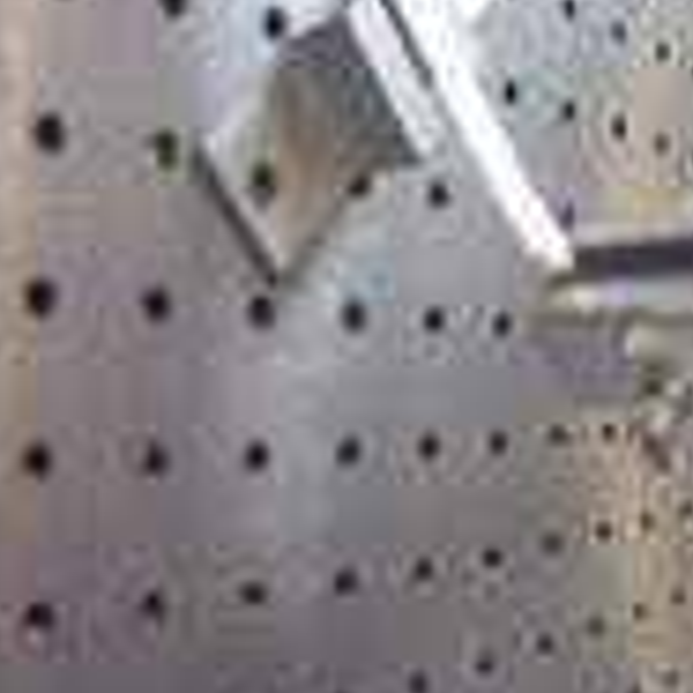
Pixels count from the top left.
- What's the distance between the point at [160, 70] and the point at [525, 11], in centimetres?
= 11.0
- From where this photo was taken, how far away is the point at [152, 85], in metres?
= 0.158
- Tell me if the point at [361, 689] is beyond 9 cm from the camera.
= Yes
